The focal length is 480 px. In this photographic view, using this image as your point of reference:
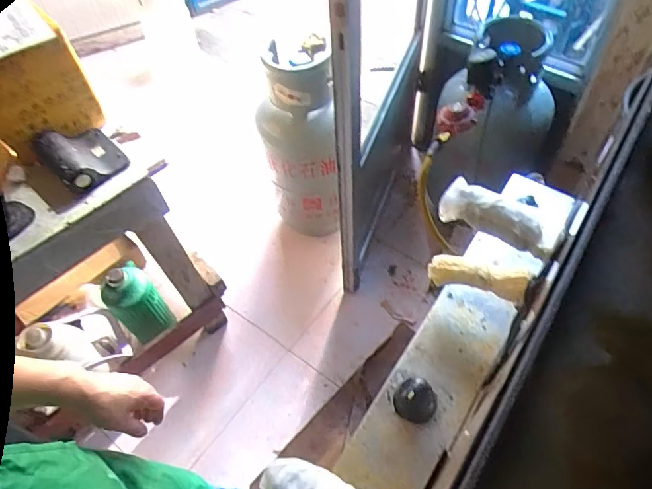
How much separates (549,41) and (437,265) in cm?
88.6

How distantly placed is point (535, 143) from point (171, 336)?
126.6 cm

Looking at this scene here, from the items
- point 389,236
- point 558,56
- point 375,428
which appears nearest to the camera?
point 375,428

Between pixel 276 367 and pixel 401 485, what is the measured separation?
98.3cm

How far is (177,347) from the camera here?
1496 mm

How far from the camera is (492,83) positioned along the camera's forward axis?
53.81 inches

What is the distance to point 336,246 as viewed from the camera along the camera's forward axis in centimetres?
170.1

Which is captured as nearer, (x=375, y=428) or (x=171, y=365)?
(x=375, y=428)

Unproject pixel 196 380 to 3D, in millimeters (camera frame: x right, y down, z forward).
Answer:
(-395, 418, 1456)

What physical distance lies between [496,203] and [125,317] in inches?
45.77

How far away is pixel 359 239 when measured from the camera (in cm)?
172.7

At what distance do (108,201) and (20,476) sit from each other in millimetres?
753

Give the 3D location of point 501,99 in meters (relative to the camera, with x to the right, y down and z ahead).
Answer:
(0.496, -0.410, 1.344)

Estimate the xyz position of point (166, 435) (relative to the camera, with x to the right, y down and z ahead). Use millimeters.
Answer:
(-447, 534, 1333)

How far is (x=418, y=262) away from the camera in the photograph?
166.2 cm

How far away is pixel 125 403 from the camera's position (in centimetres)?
57.6

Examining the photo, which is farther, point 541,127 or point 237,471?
point 541,127

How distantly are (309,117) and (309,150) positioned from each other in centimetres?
9.3

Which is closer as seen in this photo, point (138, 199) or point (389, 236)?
point (138, 199)

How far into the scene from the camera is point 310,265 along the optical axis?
5.505 feet

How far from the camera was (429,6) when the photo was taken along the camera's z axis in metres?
1.539

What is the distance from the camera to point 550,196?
80.3cm

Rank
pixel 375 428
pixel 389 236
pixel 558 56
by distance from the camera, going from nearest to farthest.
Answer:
pixel 375 428 < pixel 558 56 < pixel 389 236
